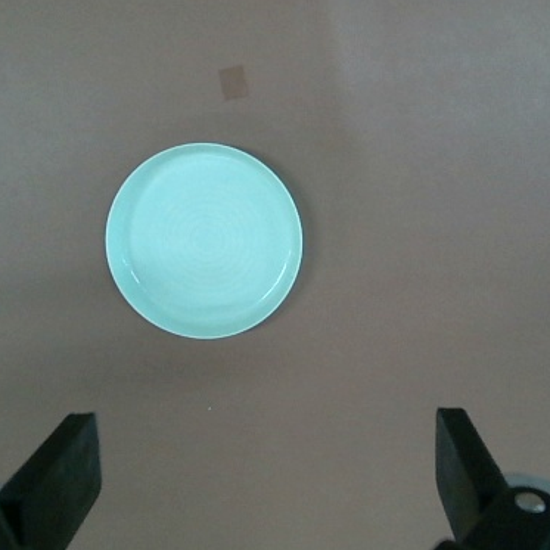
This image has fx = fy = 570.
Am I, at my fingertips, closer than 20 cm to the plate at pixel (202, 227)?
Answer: no
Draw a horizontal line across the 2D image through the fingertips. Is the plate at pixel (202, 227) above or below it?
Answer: above
